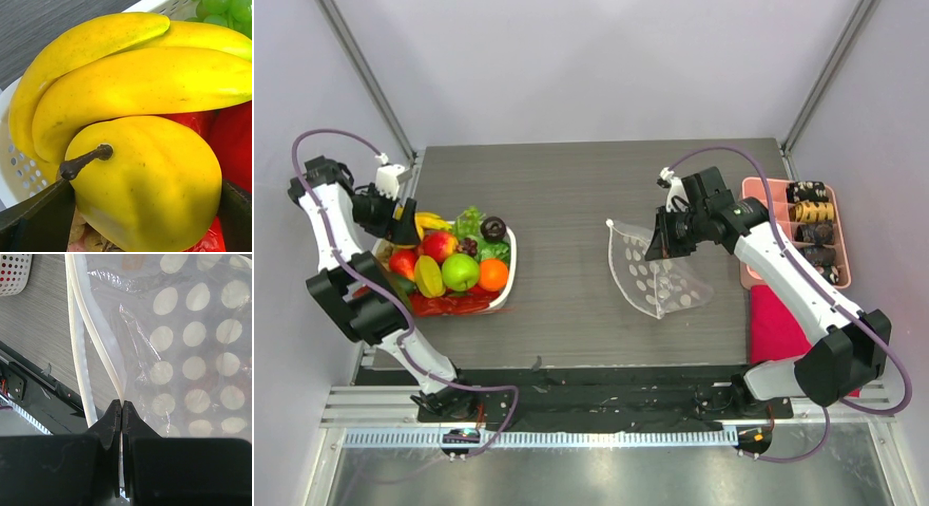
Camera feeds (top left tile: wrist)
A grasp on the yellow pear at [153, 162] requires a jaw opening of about 0.072m.
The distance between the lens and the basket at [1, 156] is 0.215m.
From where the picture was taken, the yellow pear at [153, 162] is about 0.114m away.
